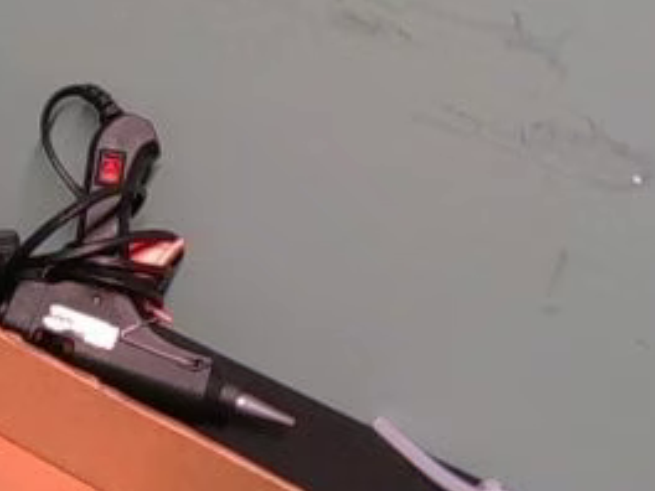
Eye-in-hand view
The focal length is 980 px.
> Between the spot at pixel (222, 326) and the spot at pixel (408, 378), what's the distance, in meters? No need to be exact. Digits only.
0.09
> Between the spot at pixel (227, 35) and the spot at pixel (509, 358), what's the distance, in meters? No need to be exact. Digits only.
0.18
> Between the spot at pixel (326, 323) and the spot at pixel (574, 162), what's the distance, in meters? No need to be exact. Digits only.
0.12
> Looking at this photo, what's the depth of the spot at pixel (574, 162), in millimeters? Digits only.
376
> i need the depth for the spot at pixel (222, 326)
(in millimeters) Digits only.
439
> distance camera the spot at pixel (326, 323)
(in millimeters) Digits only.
425
